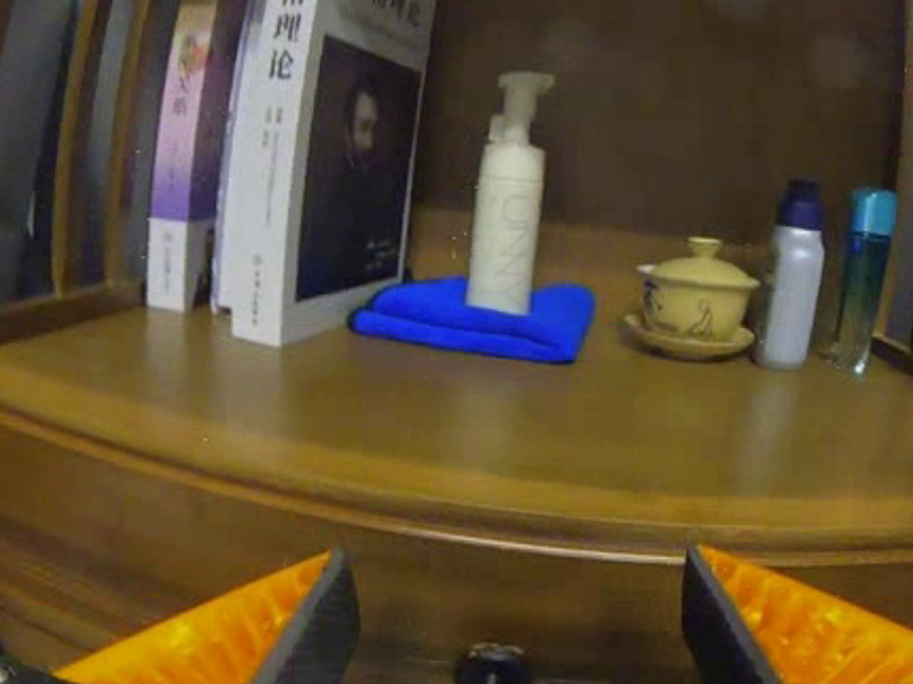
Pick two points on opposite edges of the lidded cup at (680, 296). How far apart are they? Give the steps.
True span ≈ 7.2 cm
Endpoints: (640, 292), (751, 305)
Apparent span = √((751 − 640)² + (305 − 292)²) = 112 px
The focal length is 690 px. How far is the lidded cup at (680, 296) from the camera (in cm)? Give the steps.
Distance from the camera = focal length × true span ÷ apparent span = 690 × 7.2 ÷ 112 = 44.4 cm
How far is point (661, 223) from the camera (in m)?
0.544
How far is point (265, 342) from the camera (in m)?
0.361
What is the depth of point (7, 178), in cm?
73.9
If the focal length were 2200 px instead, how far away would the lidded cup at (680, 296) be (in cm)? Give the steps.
Distance from the camera = focal length × true span ÷ apparent span = 2200 × 7.2 ÷ 112 = 141.4 cm
